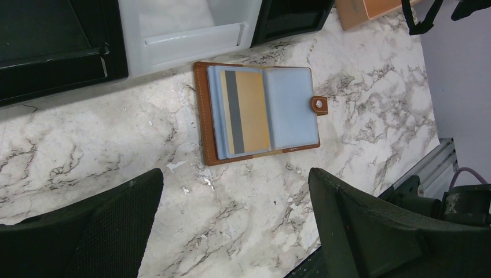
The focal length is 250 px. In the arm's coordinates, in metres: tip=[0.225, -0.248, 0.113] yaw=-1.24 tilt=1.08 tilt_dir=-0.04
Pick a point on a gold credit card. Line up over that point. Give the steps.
Gold credit card: at (242, 86)
Going straight down, the gripper lands at: (176, 170)
Gap right in the picture ~ 0.065 m
Gap up in the picture ~ 0.087 m
Picture right, in the arm's axes = (cos(yaw), sin(yaw)) = (cos(-1.24), sin(-1.24)) = (0.325, -0.946)
Picture up, in the arm's axes = (-sin(yaw), cos(yaw)) = (0.946, 0.325)
Move = gap right * picture right + gap up * picture up = 0.065 * (0.325, -0.946) + 0.087 * (0.946, 0.325) = (0.103, -0.033) m
New position = tip + move = (0.225, -0.248) + (0.103, -0.033) = (0.328, -0.281) m
Distance to move = sqrt(0.103**2 + (-0.033)**2) = 0.108 m
Lined up before the move (within 0.02 m)? 0.108 >= 0.02, so no
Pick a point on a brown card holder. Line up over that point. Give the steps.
Brown card holder: at (318, 101)
Going straight down, the gripper lands at: (176, 170)
Gap right in the picture ~ 0.161 m
Gap up in the picture ~ 0.081 m
Picture right, in the arm's axes = (cos(yaw), sin(yaw)) = (cos(-1.24), sin(-1.24)) = (0.325, -0.946)
Picture up, in the arm's axes = (-sin(yaw), cos(yaw)) = (0.946, 0.325)
Move = gap right * picture right + gap up * picture up = 0.161 * (0.325, -0.946) + 0.081 * (0.946, 0.325) = (0.129, -0.126) m
New position = tip + move = (0.225, -0.248) + (0.129, -0.126) = (0.354, -0.374) m
Distance to move = sqrt(0.129**2 + (-0.126)**2) = 0.180 m
Lined up before the move (within 0.02 m)? 0.180 >= 0.02, so no
